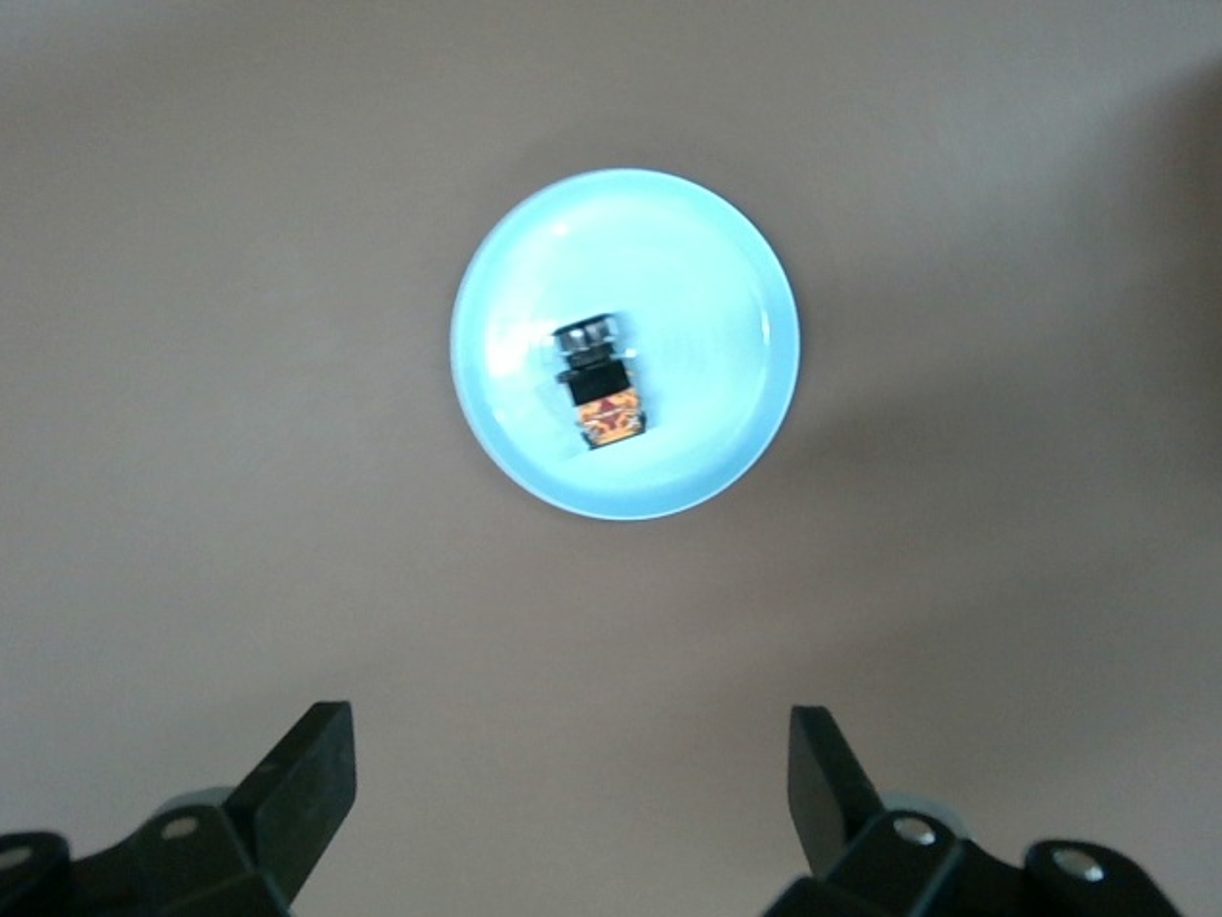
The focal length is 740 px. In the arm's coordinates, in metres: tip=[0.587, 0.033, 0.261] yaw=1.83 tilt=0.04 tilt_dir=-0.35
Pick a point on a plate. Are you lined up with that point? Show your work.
Plate: pixel (715, 325)
Spot straight below the gripper: (610, 521)
Gap right in the picture: about 0.059 m
Gap up in the picture: about 0.107 m
Picture right, in the arm's axes = (cos(yaw), sin(yaw)) = (cos(1.83), sin(1.83)) = (-0.256, 0.967)
Picture up, in the arm's axes = (-sin(yaw), cos(yaw)) = (-0.967, -0.256)
Move = gap right * picture right + gap up * picture up = 0.059 * (-0.256, 0.967) + 0.107 * (-0.967, -0.256) = (-0.119, 0.030) m
Goal = tip + move = (0.587, 0.033) + (-0.119, 0.030) = (0.468, 0.063) m
Length of the move = sqrt((-0.119)^2 + 0.030^2) = 0.123 m
Lined up (within 0.02 m)? 0.123 >= 0.02, so no
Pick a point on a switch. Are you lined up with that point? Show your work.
Switch: pixel (602, 390)
Spot straight below the gripper: (610, 521)
Gap right in the picture: about -0.002 m
Gap up in the picture: about 0.074 m
Picture right, in the arm's axes = (cos(yaw), sin(yaw)) = (cos(1.83), sin(1.83)) = (-0.256, 0.967)
Picture up, in the arm's axes = (-sin(yaw), cos(yaw)) = (-0.967, -0.256)
Move = gap right * picture right + gap up * picture up = -0.002 * (-0.256, 0.967) + 0.074 * (-0.967, -0.256) = (-0.071, -0.021) m
Goal = tip + move = (0.587, 0.033) + (-0.071, -0.021) = (0.516, 0.012) m
Length of the move = sqrt((-0.071)^2 + (-0.021)^2) = 0.074 m
Lined up (within 0.02 m)? 0.074 >= 0.02, so no
